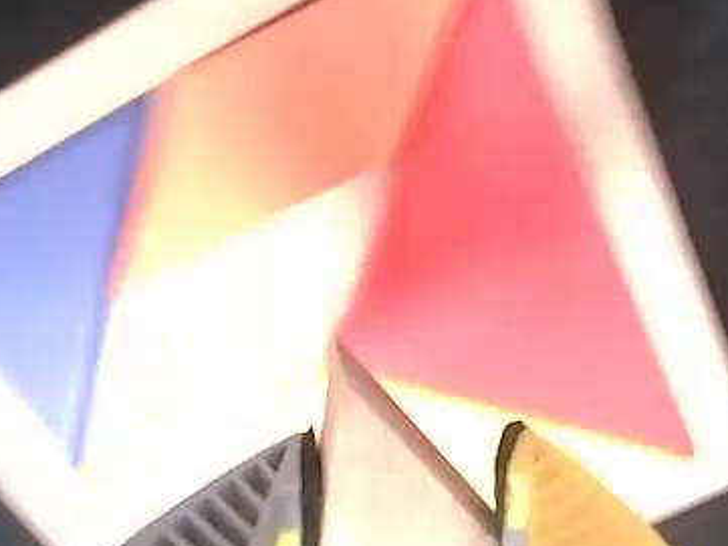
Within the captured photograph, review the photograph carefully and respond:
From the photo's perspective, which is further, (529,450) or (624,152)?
(624,152)

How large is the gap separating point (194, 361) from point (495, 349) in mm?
52

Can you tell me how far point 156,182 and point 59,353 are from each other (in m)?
0.036

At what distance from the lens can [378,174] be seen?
146mm

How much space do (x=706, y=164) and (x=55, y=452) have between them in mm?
123

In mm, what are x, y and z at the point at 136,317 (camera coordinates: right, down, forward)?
(-38, 7, 154)

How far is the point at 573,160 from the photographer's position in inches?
5.76

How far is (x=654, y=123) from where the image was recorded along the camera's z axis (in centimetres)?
14.6

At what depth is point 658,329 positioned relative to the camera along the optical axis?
159 millimetres

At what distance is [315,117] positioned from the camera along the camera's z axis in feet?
0.465

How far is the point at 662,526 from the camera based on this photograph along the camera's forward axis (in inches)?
7.06

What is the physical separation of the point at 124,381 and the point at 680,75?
10.4cm

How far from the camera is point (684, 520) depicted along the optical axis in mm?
178

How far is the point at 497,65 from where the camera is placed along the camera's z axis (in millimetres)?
140

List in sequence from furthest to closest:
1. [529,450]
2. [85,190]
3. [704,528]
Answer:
[704,528] > [85,190] > [529,450]

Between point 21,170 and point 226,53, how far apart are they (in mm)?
37

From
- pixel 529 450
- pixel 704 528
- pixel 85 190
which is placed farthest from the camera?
pixel 704 528

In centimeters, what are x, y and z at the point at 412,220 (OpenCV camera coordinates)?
(0.8, -0.8, 14.9)

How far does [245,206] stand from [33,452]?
62mm

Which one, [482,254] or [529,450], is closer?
[529,450]

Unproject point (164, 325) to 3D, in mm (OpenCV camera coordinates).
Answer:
(-34, 9, 155)

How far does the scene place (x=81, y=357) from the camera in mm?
157
